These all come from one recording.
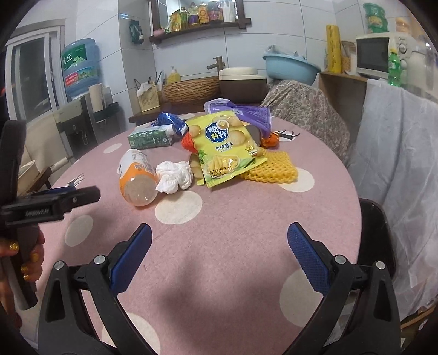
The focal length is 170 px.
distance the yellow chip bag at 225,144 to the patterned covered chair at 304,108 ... 66.9 cm.
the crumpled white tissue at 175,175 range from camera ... 24.7 cm.
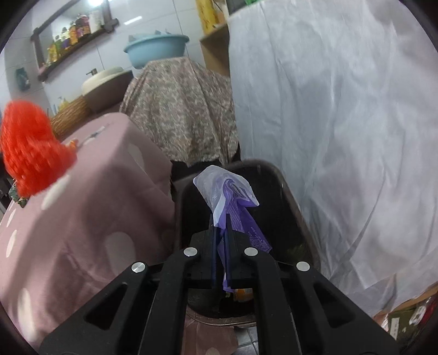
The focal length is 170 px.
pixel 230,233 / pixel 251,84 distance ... 42.1 cm.
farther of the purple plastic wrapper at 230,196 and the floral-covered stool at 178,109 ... The floral-covered stool.
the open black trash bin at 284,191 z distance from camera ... 27.8 cm.
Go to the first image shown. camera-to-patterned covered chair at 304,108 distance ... 71.4 cm.
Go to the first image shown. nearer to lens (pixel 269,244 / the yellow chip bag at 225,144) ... Pixel 269,244.
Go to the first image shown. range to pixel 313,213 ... 19.8 cm.
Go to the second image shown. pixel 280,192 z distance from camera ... 29.7 cm.
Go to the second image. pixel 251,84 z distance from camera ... 39.9 cm.
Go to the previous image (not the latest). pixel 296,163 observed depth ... 29.9 cm.
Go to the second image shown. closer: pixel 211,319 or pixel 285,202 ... Pixel 211,319.
